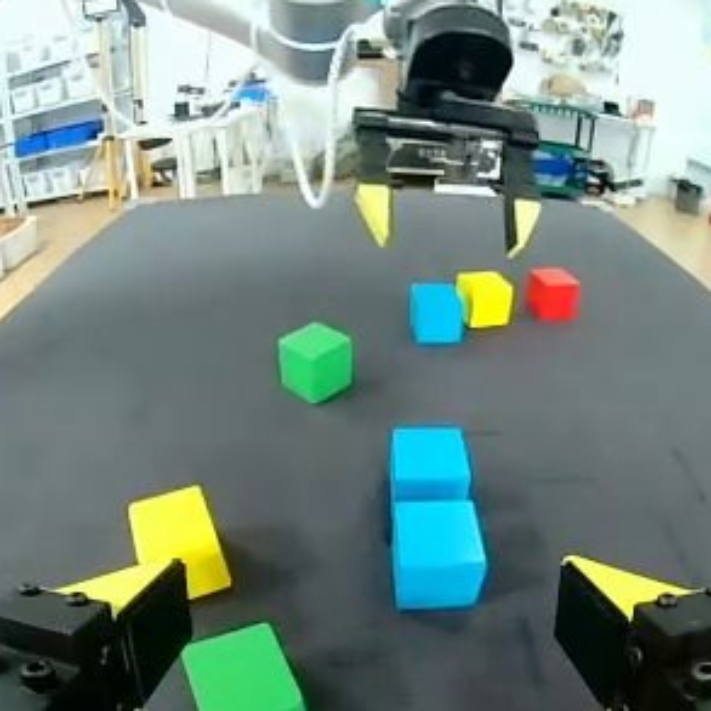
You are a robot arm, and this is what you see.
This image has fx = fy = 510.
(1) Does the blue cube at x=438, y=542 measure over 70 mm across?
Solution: No.
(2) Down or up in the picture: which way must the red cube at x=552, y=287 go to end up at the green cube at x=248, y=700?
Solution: Down.
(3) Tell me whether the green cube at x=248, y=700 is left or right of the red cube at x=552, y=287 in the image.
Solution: Left.
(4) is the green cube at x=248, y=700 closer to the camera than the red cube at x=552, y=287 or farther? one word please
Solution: Closer.
